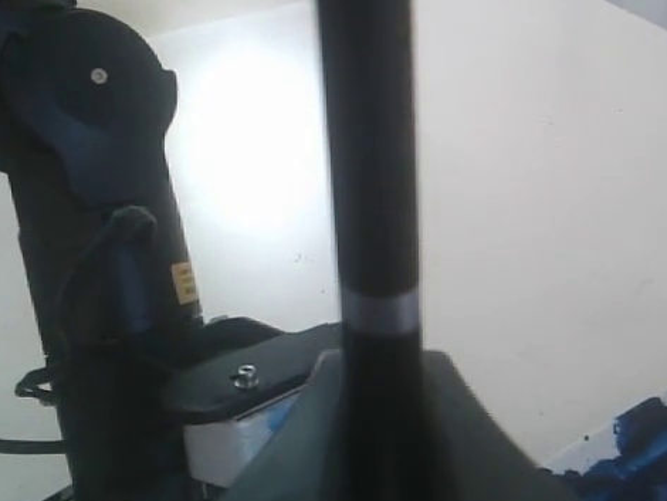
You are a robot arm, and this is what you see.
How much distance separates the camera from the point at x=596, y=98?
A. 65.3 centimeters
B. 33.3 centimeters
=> A
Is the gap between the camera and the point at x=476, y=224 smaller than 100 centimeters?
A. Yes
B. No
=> A
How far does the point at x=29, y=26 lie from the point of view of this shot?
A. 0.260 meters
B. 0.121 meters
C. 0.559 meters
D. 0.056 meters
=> A
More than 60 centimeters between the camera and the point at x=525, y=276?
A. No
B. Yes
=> A
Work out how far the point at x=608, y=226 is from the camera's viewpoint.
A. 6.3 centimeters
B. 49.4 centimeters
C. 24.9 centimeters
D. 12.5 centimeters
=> B
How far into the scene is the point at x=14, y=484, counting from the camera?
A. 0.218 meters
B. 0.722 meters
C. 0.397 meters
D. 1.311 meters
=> C
